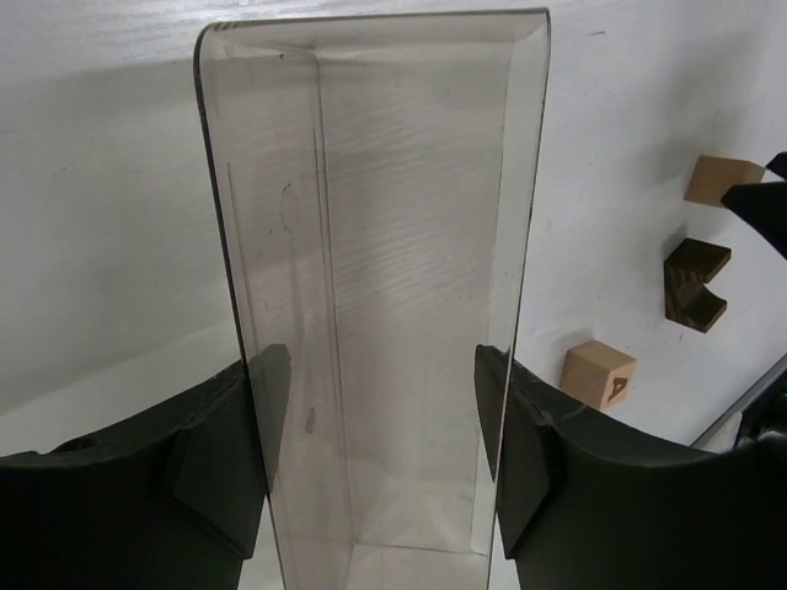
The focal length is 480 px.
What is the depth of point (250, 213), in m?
0.138
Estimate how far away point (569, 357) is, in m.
0.298
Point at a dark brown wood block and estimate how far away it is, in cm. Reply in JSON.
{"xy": [695, 261], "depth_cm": 32.4}
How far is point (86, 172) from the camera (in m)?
0.121
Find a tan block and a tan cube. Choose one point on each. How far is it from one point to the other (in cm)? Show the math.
Tan block: at (717, 175), depth ≈ 30.3 cm
Tan cube: at (597, 371), depth ≈ 28.6 cm
Gap in the image plane ≈ 14.9 cm
Depth gap = 30.3 - 28.6 = 1.7 cm
Straight-line distance = √(gap in the image plane² + depth gap²) = √(14.9² + 1.7²) = 15.0 cm
